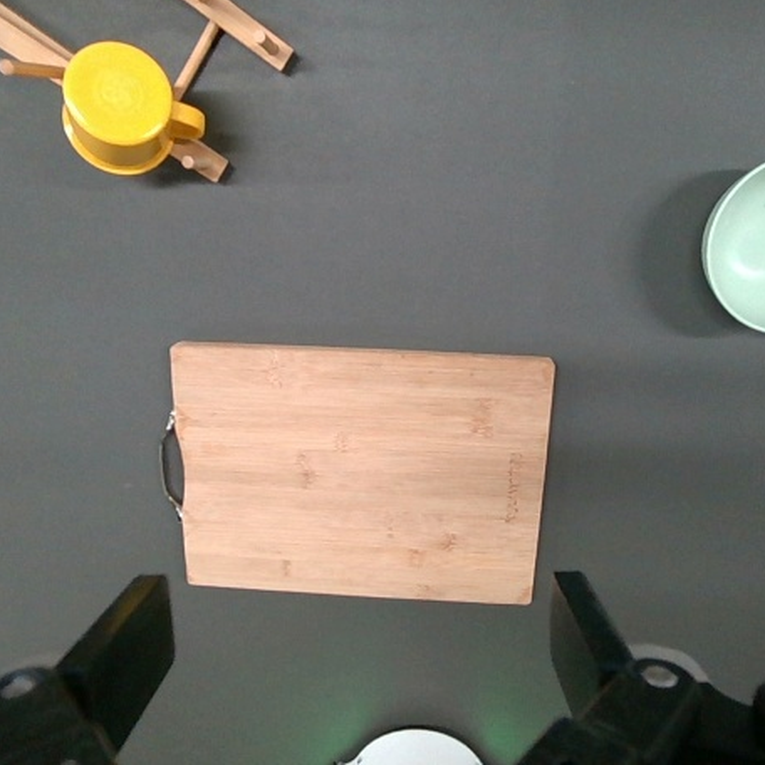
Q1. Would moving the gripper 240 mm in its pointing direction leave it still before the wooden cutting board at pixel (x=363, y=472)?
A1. yes

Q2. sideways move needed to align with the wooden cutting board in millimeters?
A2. left 27 mm

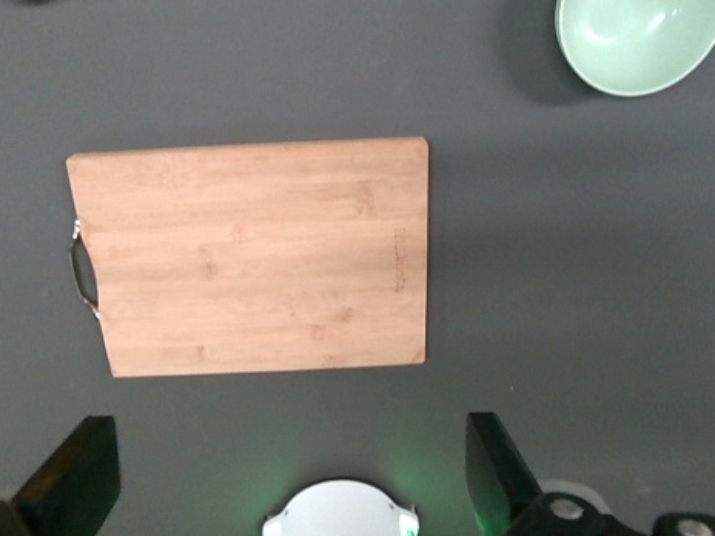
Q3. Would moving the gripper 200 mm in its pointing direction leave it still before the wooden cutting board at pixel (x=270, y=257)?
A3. yes

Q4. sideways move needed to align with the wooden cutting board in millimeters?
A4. left 49 mm

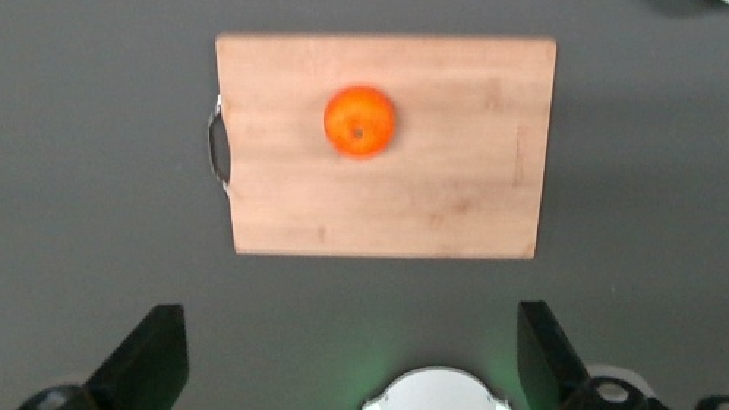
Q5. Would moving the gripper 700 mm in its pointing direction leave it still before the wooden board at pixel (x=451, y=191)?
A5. no

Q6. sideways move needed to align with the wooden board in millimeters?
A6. right 75 mm

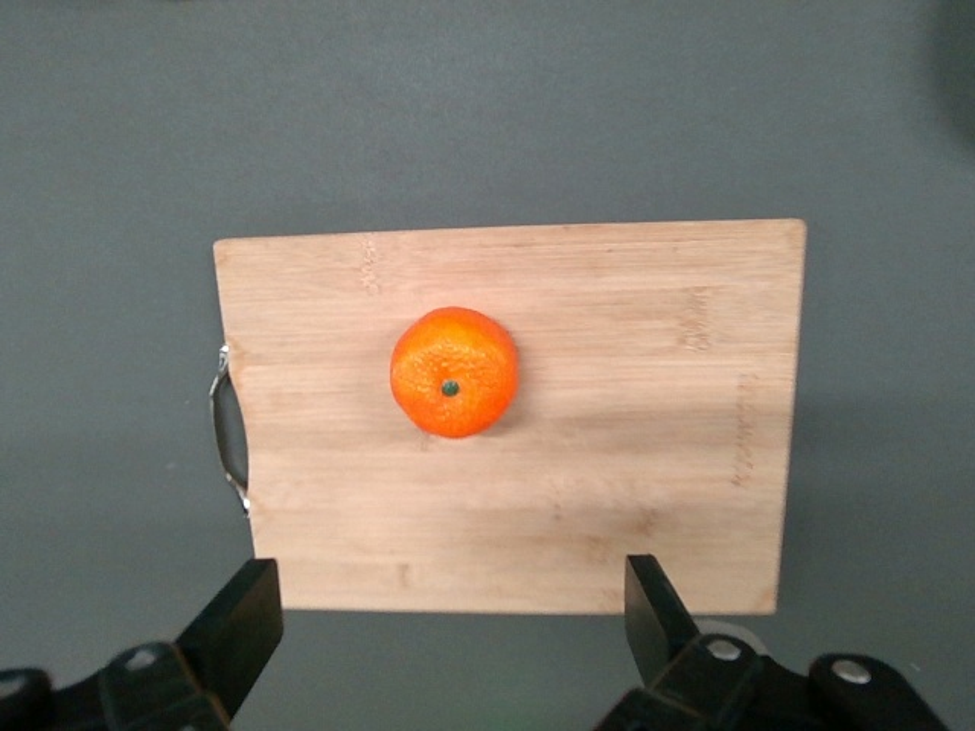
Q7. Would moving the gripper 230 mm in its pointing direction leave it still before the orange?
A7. no

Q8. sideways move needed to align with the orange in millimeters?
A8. left 8 mm

